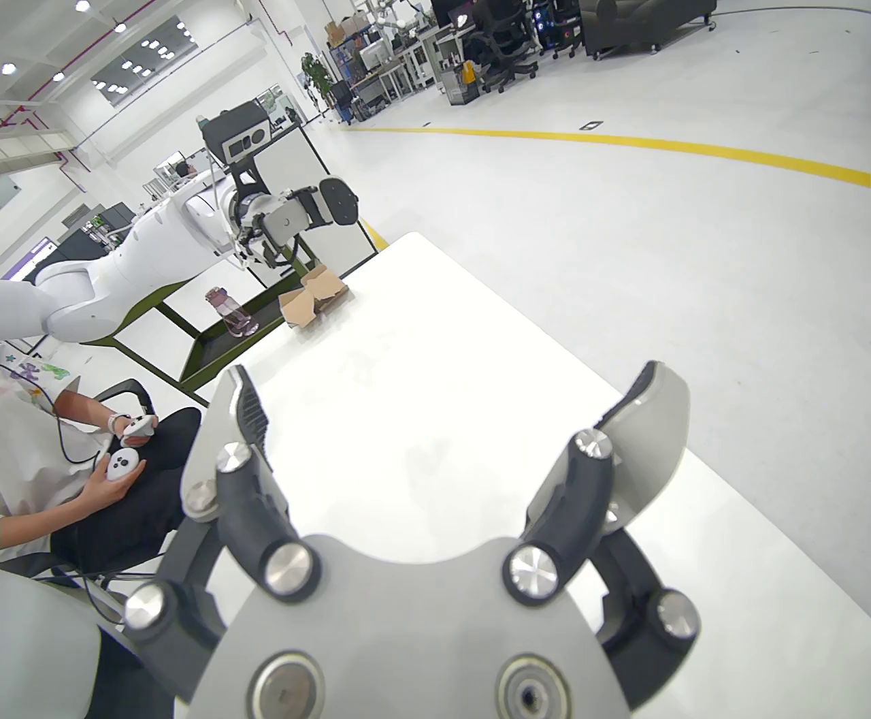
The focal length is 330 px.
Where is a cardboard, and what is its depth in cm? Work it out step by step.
Position in the image: (322, 285)
Edge pixels: (284, 317), (336, 276)
Apparent size = √((336 - 284)² + (317 - 276)²) = 66 px
Actual size ≈ 13.5 cm
Depth = focal length × actual size / apparent size = 330 × 13.5 / 66 = 67.5 cm
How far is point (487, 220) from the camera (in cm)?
186.6
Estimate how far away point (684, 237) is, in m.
1.20
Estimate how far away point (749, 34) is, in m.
2.15
